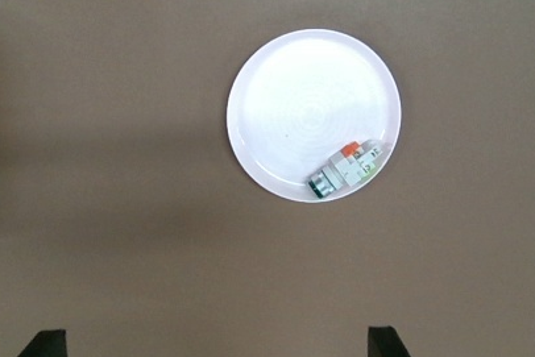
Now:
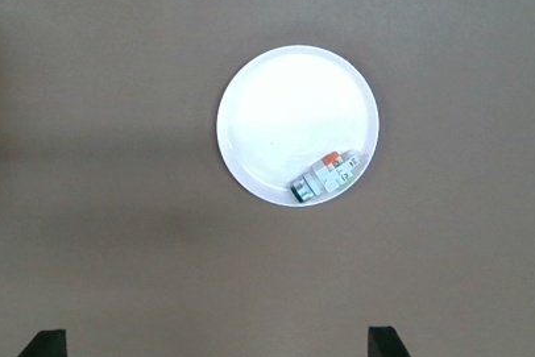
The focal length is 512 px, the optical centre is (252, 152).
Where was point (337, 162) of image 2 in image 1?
[358, 153]
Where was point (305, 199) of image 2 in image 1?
[324, 194]
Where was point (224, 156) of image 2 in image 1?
[236, 151]
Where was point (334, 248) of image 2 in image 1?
[356, 244]
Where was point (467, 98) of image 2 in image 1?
[494, 78]
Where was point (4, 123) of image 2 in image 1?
[1, 126]
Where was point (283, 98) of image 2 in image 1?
[297, 86]
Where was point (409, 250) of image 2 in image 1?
[436, 243]
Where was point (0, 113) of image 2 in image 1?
out of view
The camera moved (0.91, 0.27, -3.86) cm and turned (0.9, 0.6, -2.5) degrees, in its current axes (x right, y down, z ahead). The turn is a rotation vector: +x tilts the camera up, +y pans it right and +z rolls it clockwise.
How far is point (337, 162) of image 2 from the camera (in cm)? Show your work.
In image 1: (358, 153)
Lens distortion: small
Corrected for the turn = (358, 153) rotated by (-0.9, -0.6, 2.5) degrees = (352, 166)
Shift in x = 352 - 337 = 15 px
Pixels from centre = 352 - 252 = 100 px
Depth = (focal length * move right - pixels from centre * move ahead) / shift = (512 * 0.91 - 100 * (-3.86)) / 15 = (465.92 - (-386)) / 15 = 851.92 / 15 = 56.8 cm
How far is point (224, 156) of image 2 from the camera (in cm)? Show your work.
In image 1: (236, 151)
Lens distortion: small
Corrected for the turn = (236, 151) rotated by (-0.9, -0.6, 2.5) degrees = (231, 158)
Shift in x = 231 - 224 = 7 px, too small to triangulate
Depth ≈ 58.8 cm
